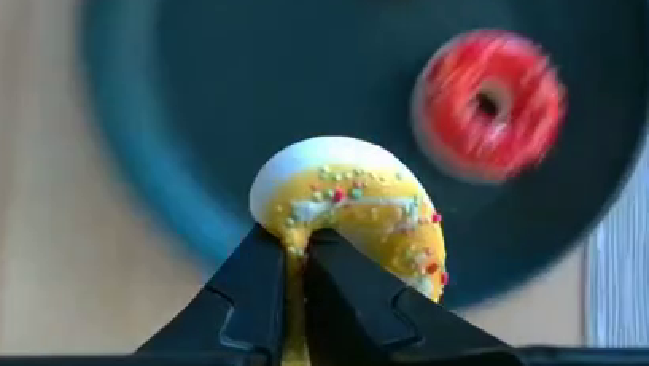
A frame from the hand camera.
<question>what is distance of the black plate at (158, 116) to the camera
Give it in cm.</question>
<answer>17.2 centimeters</answer>
<question>Need depth of the spot at pixel (536, 34) from the camera. Give it in cm.</question>
<answer>20.0 centimeters</answer>
<question>Distance of the spot at pixel (538, 110) from the lens in cm?</question>
<answer>18.1 centimeters</answer>
